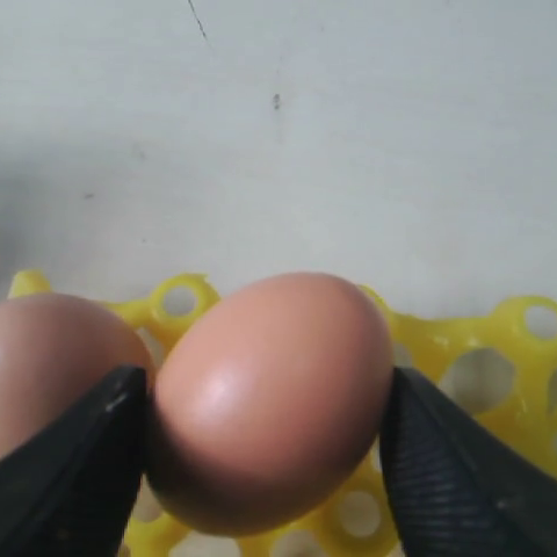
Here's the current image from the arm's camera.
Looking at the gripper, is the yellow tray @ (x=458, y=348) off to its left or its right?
right
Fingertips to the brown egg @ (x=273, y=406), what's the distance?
2.6 cm
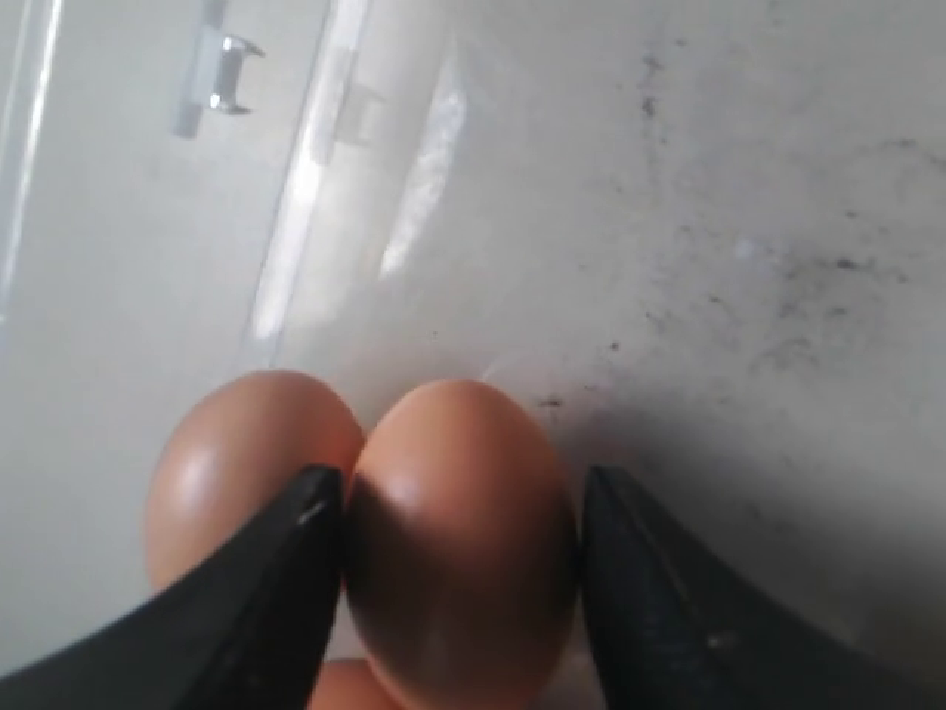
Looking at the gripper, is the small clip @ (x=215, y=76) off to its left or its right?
left
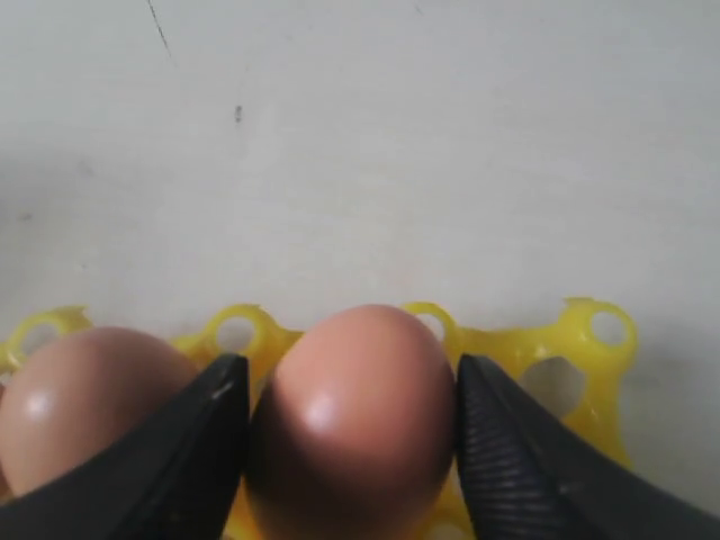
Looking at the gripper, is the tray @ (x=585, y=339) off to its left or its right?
right
